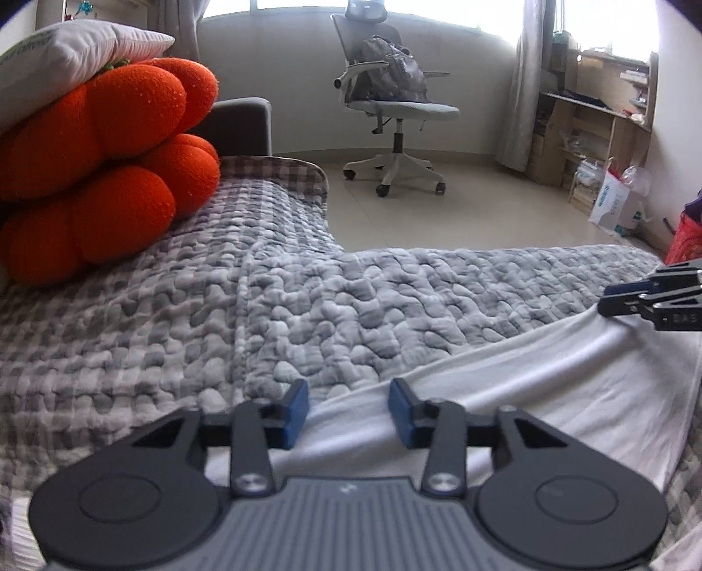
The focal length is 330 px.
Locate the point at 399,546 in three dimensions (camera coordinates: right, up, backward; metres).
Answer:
(0.009, -0.040, -0.045)

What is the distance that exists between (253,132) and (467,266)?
481 millimetres

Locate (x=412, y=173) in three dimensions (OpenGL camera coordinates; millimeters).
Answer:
(359, 756, -1676)

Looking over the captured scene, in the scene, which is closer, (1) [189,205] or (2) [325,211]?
(1) [189,205]

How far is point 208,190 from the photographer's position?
1.271 feet

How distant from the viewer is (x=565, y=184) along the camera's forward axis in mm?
1964

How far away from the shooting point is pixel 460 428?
0.081 metres

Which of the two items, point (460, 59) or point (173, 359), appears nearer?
point (173, 359)

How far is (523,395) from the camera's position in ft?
0.545

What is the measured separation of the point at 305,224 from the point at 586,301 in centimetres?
39.2

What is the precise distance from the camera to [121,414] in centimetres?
16.7

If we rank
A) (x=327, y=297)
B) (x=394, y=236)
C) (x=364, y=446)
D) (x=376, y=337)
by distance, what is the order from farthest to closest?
(x=394, y=236) > (x=327, y=297) > (x=376, y=337) > (x=364, y=446)

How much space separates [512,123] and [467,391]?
2.500 meters

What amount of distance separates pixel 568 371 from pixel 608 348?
59 millimetres

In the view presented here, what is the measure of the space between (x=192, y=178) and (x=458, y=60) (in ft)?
7.538

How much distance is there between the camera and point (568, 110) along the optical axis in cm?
166.7

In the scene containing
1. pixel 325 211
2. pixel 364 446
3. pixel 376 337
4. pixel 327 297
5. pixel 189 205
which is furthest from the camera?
pixel 325 211

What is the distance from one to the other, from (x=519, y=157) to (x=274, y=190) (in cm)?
221.0

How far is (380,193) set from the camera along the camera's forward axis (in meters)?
1.535

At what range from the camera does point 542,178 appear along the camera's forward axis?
1998 millimetres

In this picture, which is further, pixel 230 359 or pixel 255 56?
pixel 255 56

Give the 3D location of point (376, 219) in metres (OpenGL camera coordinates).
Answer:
(0.123, 0.384, -1.346)

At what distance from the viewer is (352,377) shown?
0.593 ft
